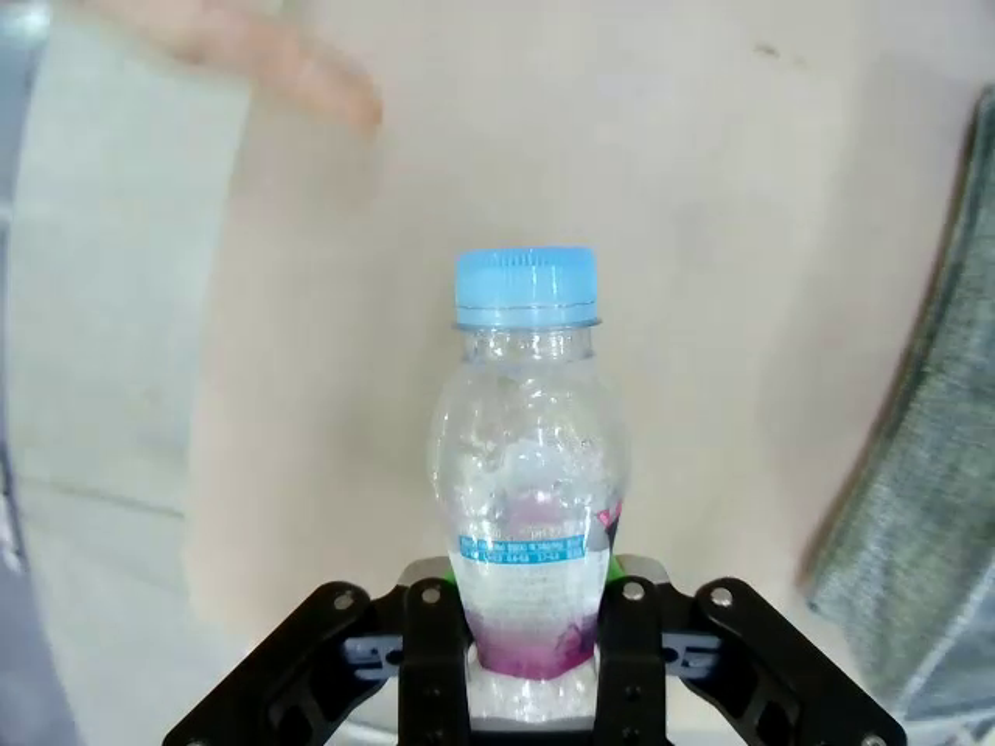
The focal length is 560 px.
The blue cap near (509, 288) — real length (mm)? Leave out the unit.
28
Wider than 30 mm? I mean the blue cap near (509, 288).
no
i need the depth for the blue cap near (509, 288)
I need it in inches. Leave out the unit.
4
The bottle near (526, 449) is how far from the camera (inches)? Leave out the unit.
4
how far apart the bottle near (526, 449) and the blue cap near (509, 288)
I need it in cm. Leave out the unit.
3
